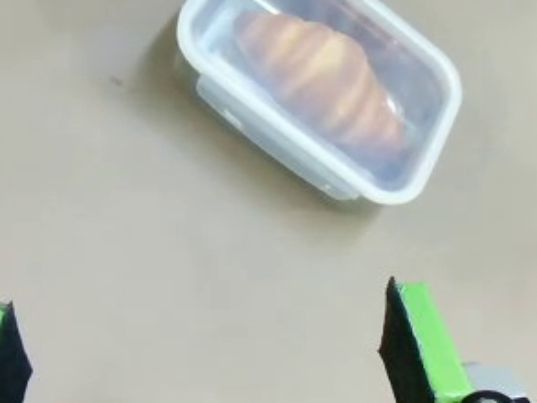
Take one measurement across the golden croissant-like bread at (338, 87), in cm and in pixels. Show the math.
Actual size ≈ 14.0 cm
Edge pixels: (240, 14), (400, 134)
Apparent size = sqrt((400 - 240)^2 + (134 - 14)^2) = 200 px
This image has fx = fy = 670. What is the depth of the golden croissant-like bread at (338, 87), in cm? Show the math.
Depth = focal length * actual size / apparent size = 670 * 14.0 / 200 = 46.9 cm
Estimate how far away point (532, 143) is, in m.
0.531
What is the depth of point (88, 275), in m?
0.387
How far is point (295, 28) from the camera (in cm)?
44.8
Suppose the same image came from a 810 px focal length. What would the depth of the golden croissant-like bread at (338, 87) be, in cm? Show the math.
Depth = focal length * actual size / apparent size = 810 * 14.0 / 200 = 56.7 cm
